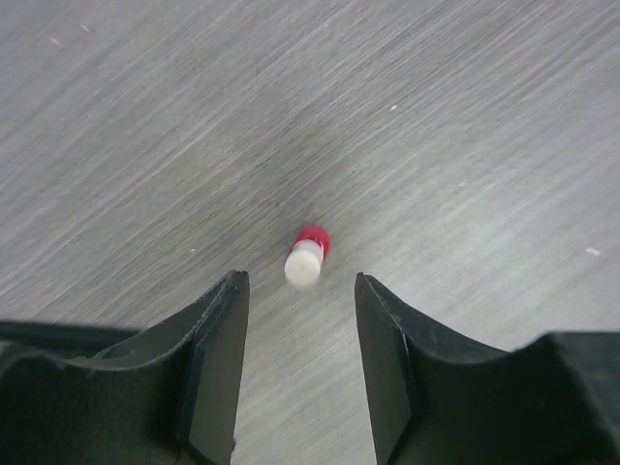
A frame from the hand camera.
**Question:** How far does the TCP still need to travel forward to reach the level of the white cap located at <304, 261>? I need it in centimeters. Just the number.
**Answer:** 1.1

